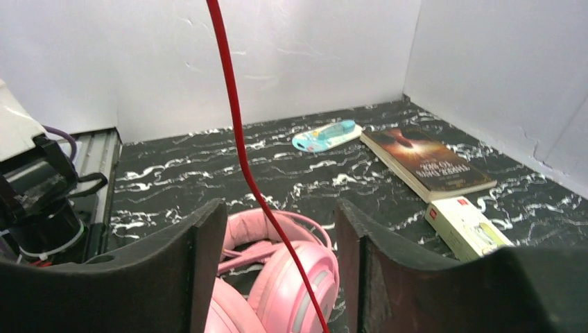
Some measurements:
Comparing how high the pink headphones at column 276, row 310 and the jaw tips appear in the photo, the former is lower.
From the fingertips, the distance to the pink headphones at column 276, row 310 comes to 10.9 cm.
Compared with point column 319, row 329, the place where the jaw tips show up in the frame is higher.
